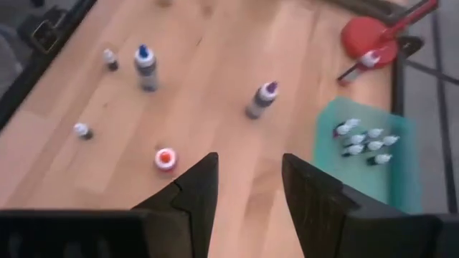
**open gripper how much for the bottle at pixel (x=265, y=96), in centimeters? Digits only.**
3.3

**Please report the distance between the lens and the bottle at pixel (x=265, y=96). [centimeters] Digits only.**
38.9

